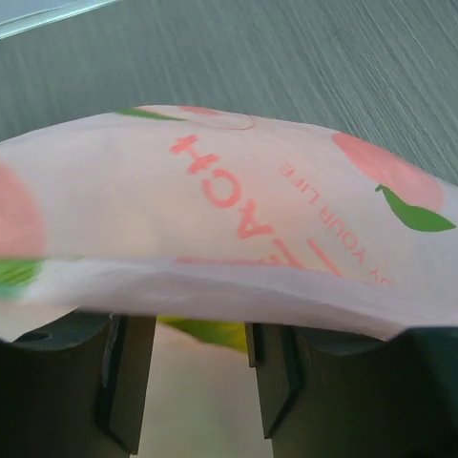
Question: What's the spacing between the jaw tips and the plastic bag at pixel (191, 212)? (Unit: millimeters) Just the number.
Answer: 35

